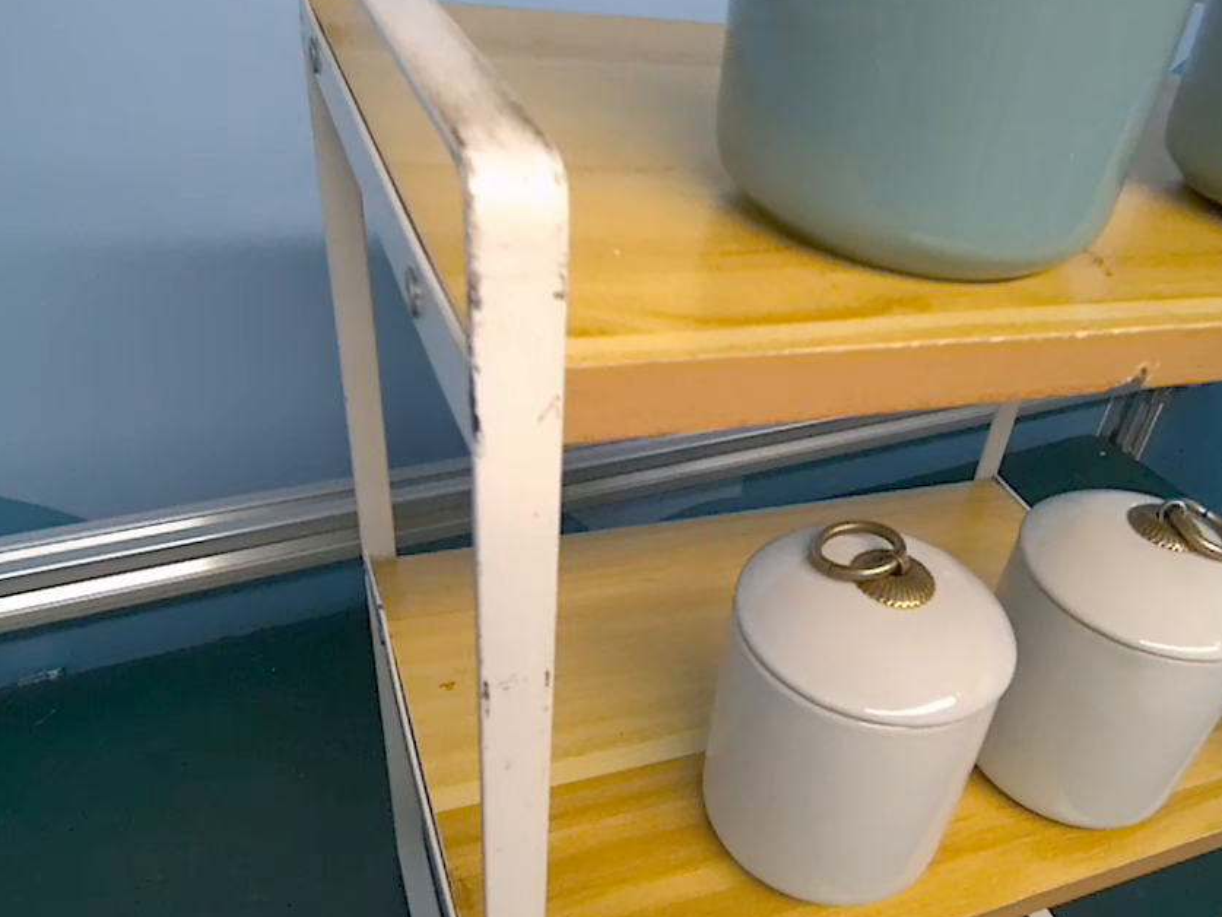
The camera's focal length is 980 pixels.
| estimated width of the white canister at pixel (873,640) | 7 centimeters. |
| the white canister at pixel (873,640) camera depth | 23 centimeters. |
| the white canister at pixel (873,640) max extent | 10 centimeters. |
